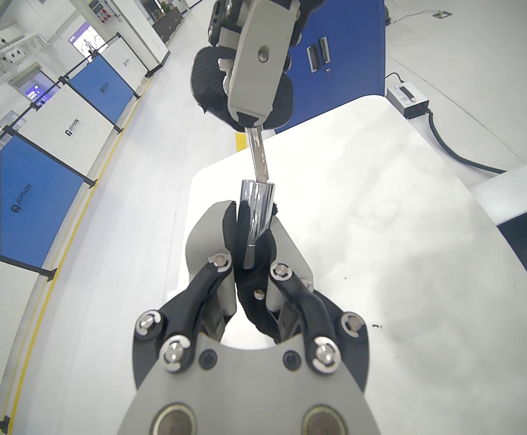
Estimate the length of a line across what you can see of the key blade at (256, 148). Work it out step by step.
True size ≈ 3.0 cm
Endpoints: (254, 128), (262, 182)
Size in pixels = √((262 - 254)² + (182 - 128)²) = 55 px
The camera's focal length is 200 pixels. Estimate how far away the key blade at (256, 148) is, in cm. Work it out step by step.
Distance from the camera = focal length · true size / size in pixels = 200 · 3.0 / 55 = 10.9 cm
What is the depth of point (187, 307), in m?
0.073
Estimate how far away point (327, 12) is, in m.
0.735
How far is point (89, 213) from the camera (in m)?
2.490
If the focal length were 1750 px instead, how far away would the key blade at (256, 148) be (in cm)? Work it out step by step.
Distance from the camera = focal length · true size / size in pixels = 1750 · 3.0 / 55 = 95.5 cm
